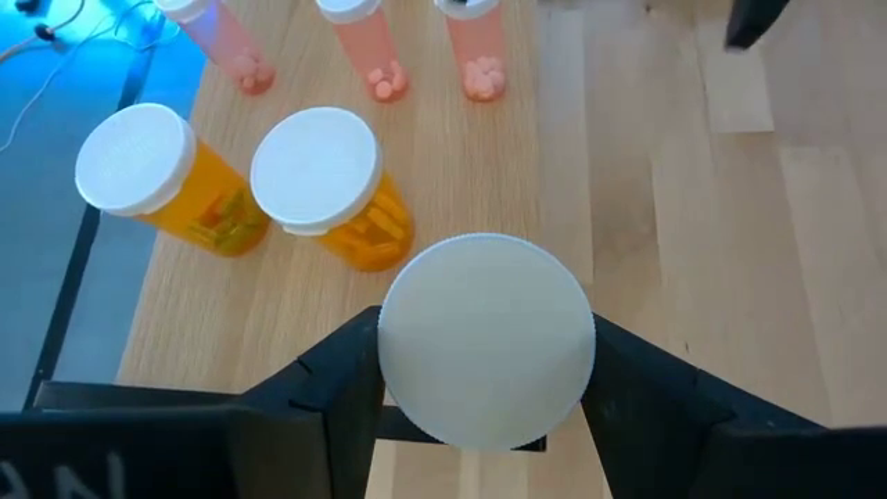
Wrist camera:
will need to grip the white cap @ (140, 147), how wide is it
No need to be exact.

2 inches

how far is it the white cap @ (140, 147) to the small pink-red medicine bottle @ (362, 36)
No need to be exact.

4 inches

